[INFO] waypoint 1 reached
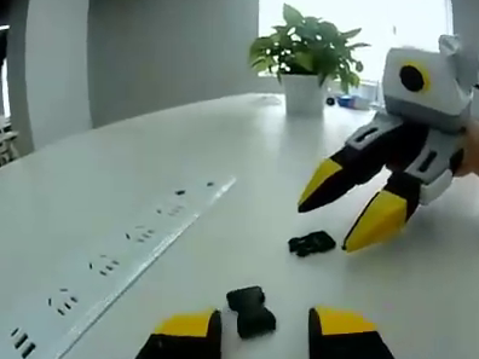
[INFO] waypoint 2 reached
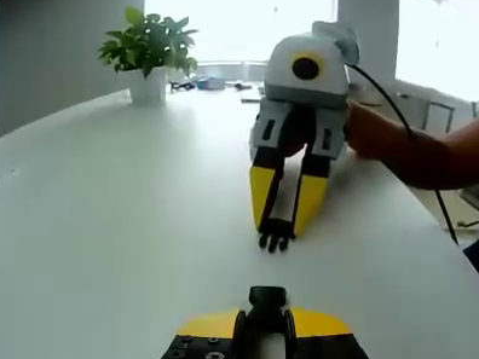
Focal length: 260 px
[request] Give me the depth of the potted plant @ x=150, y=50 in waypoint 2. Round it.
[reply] It's roughly 73 centimetres from the lens.
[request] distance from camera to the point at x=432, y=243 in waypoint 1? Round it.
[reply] 16 centimetres or so.
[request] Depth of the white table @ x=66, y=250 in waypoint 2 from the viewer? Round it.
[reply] Approximately 17 centimetres.
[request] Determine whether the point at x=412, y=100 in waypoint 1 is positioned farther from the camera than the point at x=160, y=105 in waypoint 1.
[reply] no
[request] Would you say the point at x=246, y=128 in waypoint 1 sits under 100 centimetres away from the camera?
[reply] yes
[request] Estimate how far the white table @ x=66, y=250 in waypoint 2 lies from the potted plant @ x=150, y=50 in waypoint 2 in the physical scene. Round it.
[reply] 75 centimetres or so.
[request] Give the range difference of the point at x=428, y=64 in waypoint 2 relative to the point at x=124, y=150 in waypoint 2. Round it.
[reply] 151 centimetres farther.
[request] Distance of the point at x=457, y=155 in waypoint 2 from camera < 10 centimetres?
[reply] no
